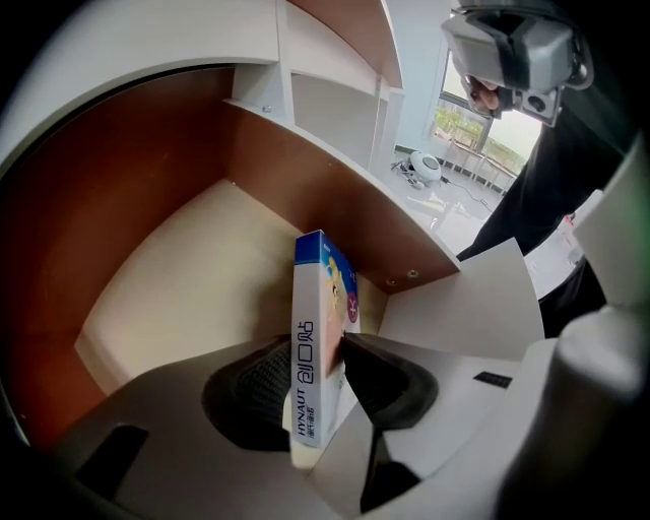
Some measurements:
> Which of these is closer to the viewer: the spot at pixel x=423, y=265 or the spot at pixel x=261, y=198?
the spot at pixel x=423, y=265
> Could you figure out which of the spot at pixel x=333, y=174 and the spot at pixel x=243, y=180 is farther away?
the spot at pixel x=243, y=180
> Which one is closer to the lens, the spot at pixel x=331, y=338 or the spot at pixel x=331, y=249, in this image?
the spot at pixel x=331, y=338
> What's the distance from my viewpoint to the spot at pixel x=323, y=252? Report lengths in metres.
~0.105 m
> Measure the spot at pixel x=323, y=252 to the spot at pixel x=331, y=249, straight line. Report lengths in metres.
~0.013 m
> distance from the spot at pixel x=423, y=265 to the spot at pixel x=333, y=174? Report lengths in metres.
~0.119 m
